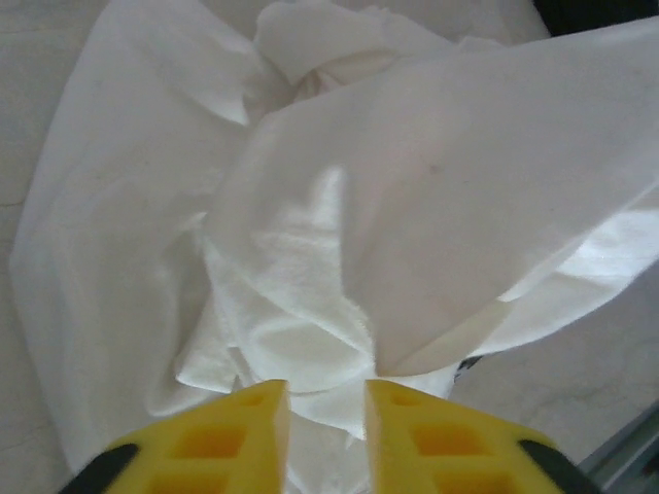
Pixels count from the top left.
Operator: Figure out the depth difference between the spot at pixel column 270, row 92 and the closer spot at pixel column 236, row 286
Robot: 5.2 inches more distance.
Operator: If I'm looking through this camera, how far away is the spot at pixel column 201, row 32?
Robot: I'd estimate 10.1 inches.
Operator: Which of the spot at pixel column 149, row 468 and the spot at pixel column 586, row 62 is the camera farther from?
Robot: It's the spot at pixel column 586, row 62.
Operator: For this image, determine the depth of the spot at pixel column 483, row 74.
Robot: 5.0 inches, roughly.
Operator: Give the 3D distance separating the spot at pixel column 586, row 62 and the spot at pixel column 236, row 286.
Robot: I'd say 5.0 inches.
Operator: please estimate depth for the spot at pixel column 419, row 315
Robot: I'd say 4.3 inches.
